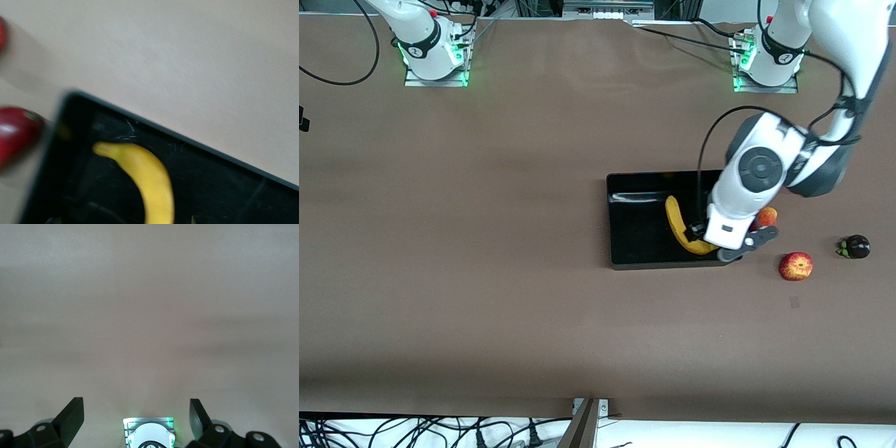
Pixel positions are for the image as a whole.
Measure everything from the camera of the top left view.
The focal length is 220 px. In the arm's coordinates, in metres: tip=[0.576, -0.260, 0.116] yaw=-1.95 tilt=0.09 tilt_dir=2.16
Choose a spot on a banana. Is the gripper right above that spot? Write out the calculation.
Banana: pixel (152, 198)
Going straight down, the gripper lands at: (137, 180)
Gap right in the picture ~ 0.017 m
Gap up in the picture ~ -0.021 m
Picture right, in the arm's axes = (cos(yaw), sin(yaw)) = (cos(-1.95), sin(-1.95)) = (-0.370, -0.929)
Picture up, in the arm's axes = (-sin(yaw), cos(yaw)) = (0.929, -0.370)
Move = gap right * picture right + gap up * picture up = 0.017 * (-0.370, -0.929) + (-0.021) * (0.929, -0.370) = (-0.026, -0.008) m
Target = tip + move = (0.576, -0.260) + (-0.026, -0.008) = (0.550, -0.268) m
Distance to move = sqrt((-0.026)**2 + (-0.008)**2) = 0.027 m
Lined up (within 0.02 m)? 0.027 >= 0.02, so no
